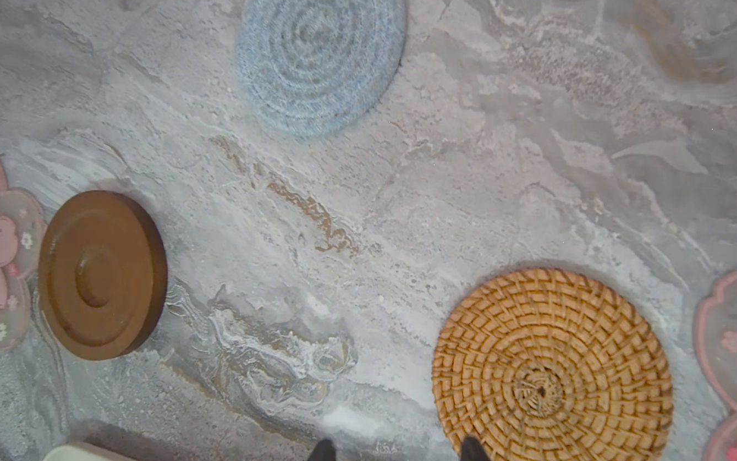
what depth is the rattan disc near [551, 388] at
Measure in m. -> I'd say 0.168 m.
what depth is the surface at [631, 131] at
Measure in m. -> I'd say 0.166 m.
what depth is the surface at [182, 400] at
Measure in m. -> I'd say 0.252 m.
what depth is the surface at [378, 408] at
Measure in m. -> I'd say 0.203 m.
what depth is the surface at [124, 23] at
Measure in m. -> I'd say 0.284 m.
